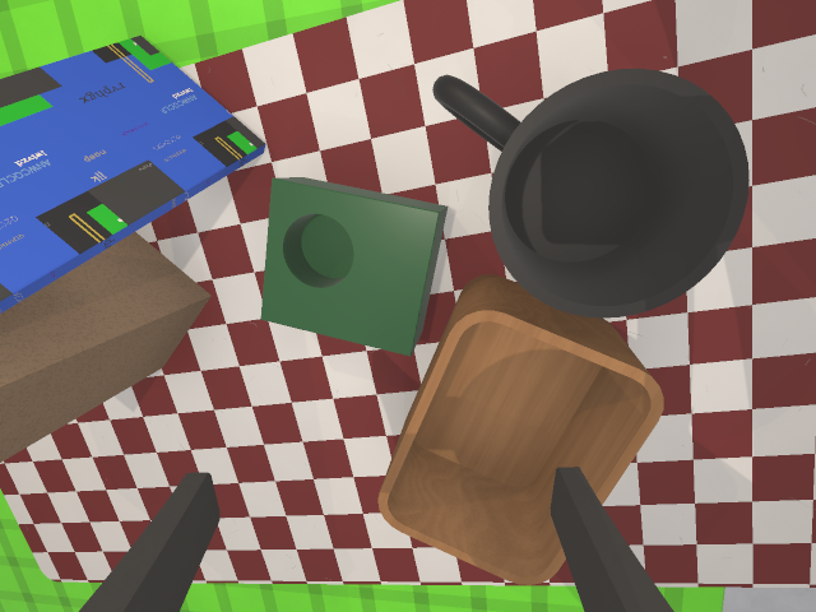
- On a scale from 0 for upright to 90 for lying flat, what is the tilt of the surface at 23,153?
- approximately 34 degrees
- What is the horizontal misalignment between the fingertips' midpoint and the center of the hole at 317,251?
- approximately 70 millimeters
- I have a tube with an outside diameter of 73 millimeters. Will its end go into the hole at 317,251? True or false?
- false
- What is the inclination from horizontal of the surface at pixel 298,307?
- approximately 0 degrees
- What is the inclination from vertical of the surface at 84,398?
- approximately 0 degrees
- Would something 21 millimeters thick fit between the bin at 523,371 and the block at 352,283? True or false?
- false
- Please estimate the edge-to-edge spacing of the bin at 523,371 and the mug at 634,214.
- approximately 11 millimeters
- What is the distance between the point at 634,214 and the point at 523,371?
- approximately 95 millimeters
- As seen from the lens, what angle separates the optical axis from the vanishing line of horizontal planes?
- approximately 70 degrees
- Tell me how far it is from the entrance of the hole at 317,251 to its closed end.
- approximately 21 millimeters
